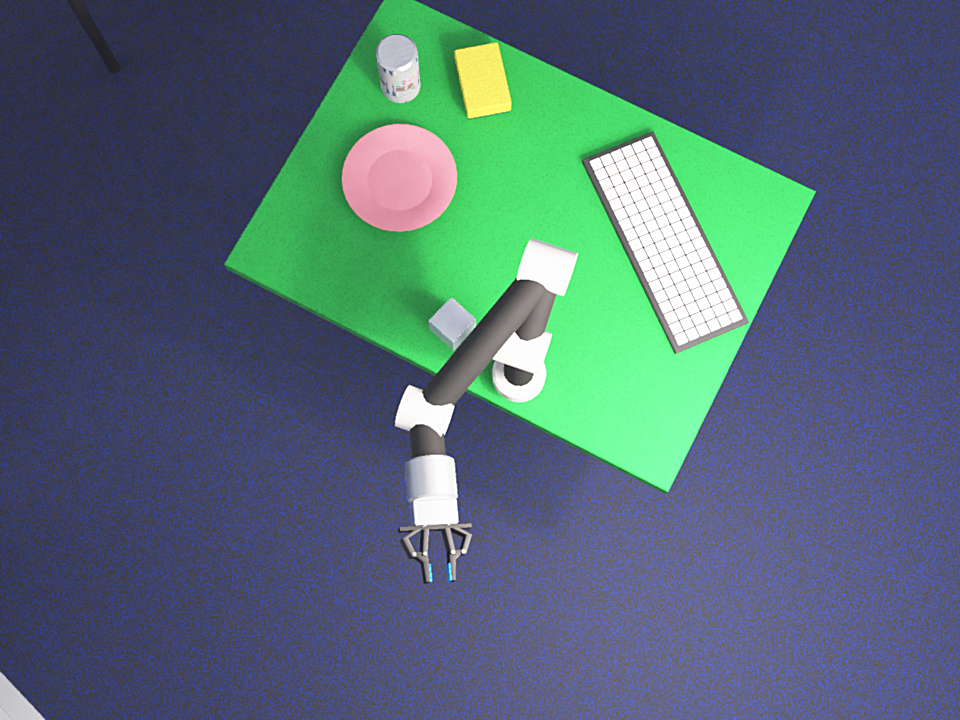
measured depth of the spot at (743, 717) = 8.5 ft
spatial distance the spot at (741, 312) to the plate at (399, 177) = 2.0 ft
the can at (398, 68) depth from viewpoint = 6.7 ft
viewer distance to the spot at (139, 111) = 9.6 ft
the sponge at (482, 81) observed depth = 7.0 ft
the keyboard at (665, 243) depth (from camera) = 6.8 ft
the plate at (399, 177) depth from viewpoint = 6.9 ft
